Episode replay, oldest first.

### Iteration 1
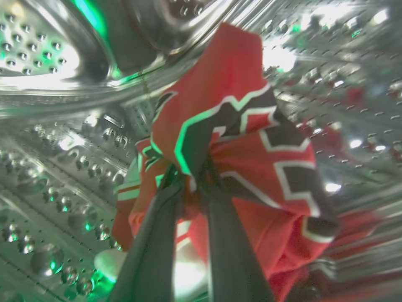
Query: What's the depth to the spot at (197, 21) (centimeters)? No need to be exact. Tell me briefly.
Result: I'd estimate 27 centimeters.
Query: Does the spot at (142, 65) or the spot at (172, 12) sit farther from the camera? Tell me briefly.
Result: The farther one is the spot at (142, 65).
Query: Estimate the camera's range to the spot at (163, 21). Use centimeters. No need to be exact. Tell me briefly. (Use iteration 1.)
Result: The camera is 26 centimeters from the spot at (163, 21).

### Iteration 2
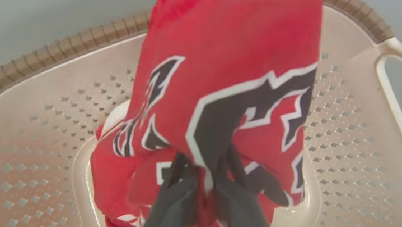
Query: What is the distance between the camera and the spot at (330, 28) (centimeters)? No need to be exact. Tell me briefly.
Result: It's roughly 20 centimeters from the lens.
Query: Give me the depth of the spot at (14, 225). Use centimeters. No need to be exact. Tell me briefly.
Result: It's roughly 19 centimeters from the lens.

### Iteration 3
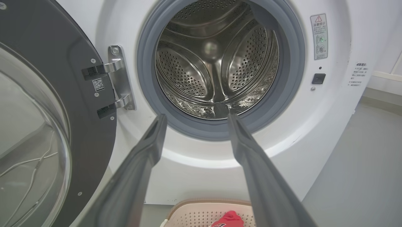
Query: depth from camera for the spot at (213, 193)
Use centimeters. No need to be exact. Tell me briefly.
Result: I'd say 50 centimeters.
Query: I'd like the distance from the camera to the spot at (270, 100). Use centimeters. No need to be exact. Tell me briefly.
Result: I'd say 38 centimeters.
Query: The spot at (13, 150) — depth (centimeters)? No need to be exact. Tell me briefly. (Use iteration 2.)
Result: I'd estimate 20 centimeters.
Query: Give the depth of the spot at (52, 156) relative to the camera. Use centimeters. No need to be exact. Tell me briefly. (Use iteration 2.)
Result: About 23 centimeters.
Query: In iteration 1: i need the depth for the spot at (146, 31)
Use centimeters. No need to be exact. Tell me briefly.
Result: Around 26 centimeters.
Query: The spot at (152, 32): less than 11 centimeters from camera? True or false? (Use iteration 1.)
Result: False.
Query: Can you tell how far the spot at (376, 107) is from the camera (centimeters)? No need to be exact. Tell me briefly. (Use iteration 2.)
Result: It's about 22 centimeters away.
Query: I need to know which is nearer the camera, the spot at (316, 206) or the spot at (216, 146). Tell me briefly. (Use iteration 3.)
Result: The spot at (216, 146) is nearer the lens.
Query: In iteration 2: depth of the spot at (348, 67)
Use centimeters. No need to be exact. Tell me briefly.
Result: 23 centimeters.
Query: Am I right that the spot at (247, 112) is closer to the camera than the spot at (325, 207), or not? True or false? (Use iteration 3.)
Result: True.
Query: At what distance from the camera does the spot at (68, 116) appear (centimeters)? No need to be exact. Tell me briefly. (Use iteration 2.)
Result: 22 centimeters from the camera.
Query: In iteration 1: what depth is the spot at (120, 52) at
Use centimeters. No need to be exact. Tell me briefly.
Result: It's roughly 27 centimeters from the lens.
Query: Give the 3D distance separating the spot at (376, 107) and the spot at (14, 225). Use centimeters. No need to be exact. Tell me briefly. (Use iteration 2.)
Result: Straight line: 29 centimeters.
